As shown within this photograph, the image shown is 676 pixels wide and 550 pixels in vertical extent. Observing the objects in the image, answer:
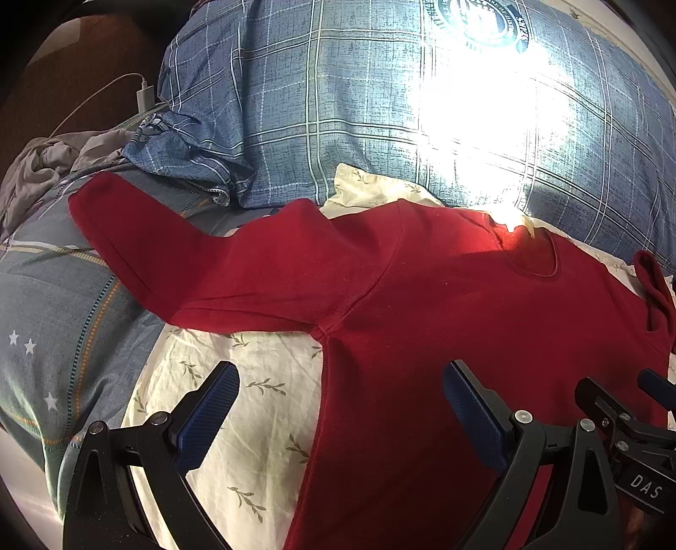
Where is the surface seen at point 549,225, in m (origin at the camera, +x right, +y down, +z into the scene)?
(0.306, -0.088, 0.284)

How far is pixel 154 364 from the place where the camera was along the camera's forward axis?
0.185m

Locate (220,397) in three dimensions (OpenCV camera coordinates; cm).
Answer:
(-4.9, 4.5, 9.0)

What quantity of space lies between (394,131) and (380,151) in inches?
1.33

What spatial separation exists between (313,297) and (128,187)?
0.964ft

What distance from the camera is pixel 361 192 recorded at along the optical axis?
0.338 meters

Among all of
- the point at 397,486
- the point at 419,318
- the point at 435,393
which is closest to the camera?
the point at 397,486

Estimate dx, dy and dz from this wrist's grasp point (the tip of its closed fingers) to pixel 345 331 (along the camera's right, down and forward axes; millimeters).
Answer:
(3, -3, 47)

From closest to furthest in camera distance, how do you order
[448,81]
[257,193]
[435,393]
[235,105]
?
[435,393]
[448,81]
[235,105]
[257,193]

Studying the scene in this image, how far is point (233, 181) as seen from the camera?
1.157ft

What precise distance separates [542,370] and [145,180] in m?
0.481

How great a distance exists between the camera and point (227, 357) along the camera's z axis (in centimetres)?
18.3

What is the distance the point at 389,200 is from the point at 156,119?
407mm

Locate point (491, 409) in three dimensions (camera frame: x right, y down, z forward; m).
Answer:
(0.051, 0.043, 0.071)

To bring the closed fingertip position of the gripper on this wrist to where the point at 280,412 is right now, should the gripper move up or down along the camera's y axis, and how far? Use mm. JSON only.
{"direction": "down", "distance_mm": 48}

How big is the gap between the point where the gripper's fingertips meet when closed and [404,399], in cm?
5.5

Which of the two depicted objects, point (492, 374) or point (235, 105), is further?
point (235, 105)

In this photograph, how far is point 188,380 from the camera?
169 mm

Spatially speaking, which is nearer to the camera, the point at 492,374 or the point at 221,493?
the point at 221,493

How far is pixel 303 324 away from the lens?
193 mm

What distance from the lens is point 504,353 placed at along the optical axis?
15.6cm

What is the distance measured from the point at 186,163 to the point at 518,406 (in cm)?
46.3

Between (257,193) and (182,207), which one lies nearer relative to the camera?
(182,207)

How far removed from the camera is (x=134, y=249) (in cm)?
22.8

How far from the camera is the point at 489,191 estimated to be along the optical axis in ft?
0.996

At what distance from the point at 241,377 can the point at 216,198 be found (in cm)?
27.8

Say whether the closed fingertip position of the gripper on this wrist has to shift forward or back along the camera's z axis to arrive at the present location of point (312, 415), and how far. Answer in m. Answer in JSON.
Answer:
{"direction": "forward", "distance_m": 0.022}
